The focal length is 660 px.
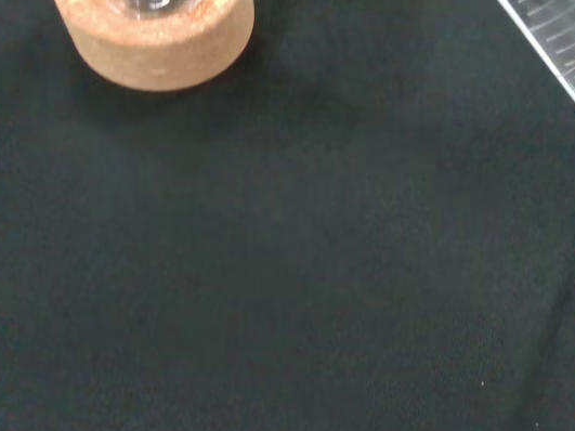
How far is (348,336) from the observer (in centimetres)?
23.8

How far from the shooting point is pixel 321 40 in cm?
29.3

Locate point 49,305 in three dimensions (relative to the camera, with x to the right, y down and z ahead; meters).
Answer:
(-0.086, 0.033, 0.243)

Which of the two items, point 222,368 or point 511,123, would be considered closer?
point 222,368

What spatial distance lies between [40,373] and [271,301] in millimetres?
84

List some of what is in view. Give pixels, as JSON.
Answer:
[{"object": "cork ring", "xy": [155, 30]}]

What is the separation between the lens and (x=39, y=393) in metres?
0.230

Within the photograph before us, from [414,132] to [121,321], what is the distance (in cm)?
13.8

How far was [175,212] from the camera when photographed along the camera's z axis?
0.258 m

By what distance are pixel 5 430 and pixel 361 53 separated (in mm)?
202

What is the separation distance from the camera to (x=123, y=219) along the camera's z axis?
0.257 m

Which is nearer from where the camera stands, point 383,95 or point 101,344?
point 101,344

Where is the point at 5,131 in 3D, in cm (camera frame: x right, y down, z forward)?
(-11.4, -3.4, 27.3)

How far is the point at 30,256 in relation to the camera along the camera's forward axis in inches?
9.87

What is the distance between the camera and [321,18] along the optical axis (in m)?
0.298

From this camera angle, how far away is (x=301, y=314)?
0.792 ft

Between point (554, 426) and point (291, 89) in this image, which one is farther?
point (291, 89)

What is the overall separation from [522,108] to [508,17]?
1.89 inches
